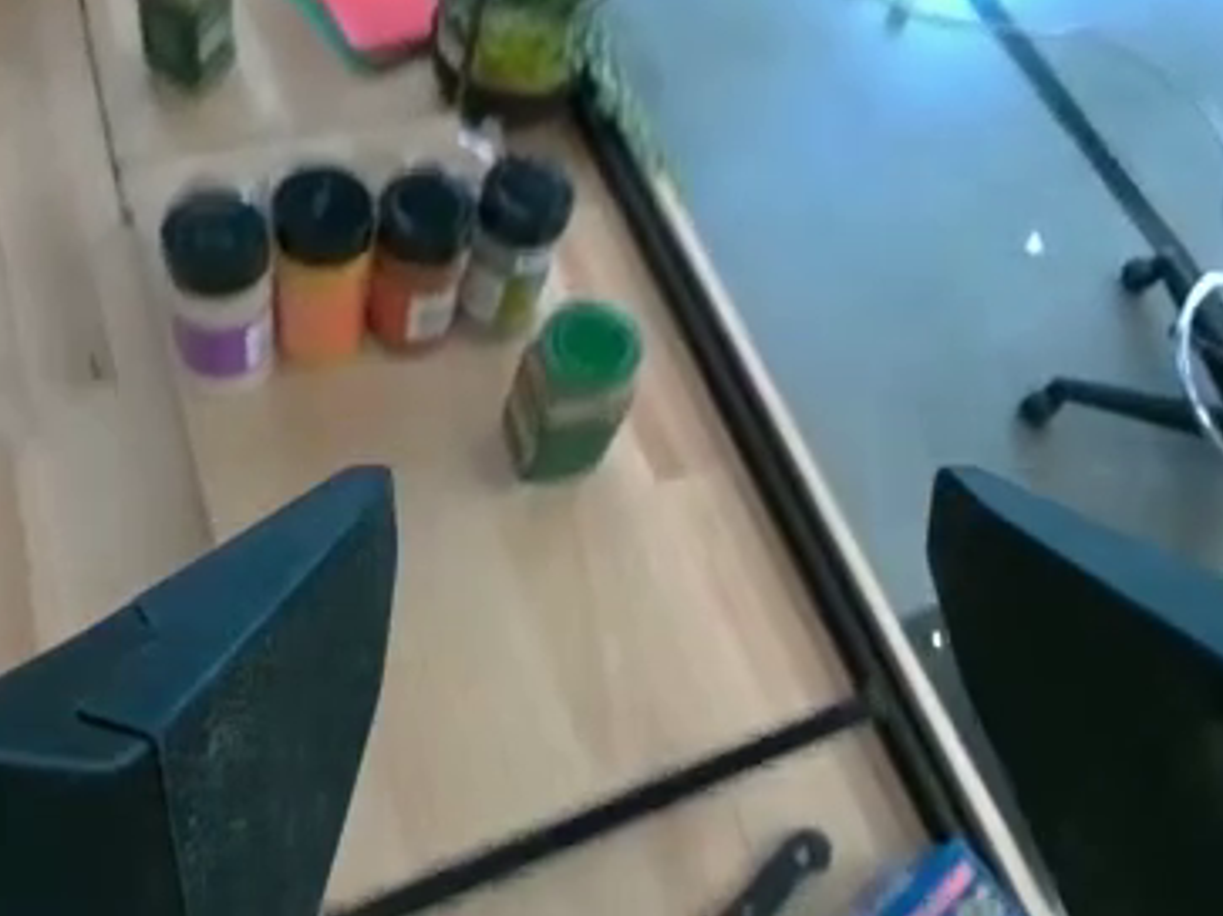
Query: Does the green-lidded spice jar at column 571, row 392 measure over 0.034m across?
Result: Yes
Query: On the screen, to get to the black lid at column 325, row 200, which vertical direction does the green-lidded spice jar need to take?
Result: Up
Query: Someone wants to drag the green-lidded spice jar to the black lid. Do they drag it right or left in the picture?
Result: Left
Query: Is the black lid narrow enough to grasp if the fingers open to 0.026m?
Result: No
